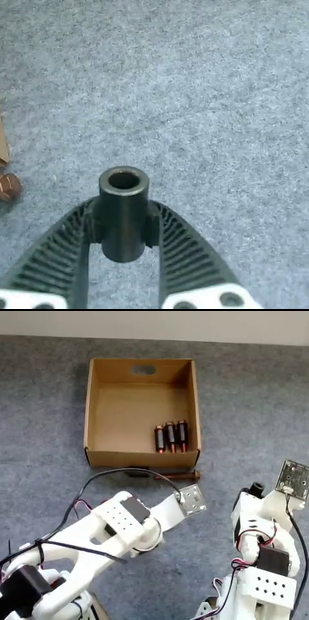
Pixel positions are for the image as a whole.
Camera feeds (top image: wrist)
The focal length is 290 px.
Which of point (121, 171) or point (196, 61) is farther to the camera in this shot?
point (196, 61)

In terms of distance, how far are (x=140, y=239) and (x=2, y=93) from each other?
183 millimetres

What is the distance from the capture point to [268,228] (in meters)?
0.176

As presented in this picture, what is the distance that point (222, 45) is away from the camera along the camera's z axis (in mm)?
231

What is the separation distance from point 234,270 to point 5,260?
5.59 inches

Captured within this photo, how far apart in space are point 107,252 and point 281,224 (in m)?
0.112

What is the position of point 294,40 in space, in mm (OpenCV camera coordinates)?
(109, -88, 226)

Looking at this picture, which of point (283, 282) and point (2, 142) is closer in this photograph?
point (283, 282)

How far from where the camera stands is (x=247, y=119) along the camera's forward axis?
20.5cm

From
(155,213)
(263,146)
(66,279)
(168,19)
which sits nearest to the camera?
(66,279)

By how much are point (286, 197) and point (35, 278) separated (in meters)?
0.153

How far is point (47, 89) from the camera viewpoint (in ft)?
0.760

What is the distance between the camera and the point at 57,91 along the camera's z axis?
0.230 m

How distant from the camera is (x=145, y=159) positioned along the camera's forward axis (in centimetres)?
20.1

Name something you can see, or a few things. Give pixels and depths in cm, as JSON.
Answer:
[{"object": "black sleeve", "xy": [122, 219], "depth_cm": 10.9}, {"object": "loose bolt", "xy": [4, 187], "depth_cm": 19.1}]

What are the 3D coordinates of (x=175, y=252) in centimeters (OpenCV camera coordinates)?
(0.7, 3.2, 9.5)

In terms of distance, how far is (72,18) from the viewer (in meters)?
0.259

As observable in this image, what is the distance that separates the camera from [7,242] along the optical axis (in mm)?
190
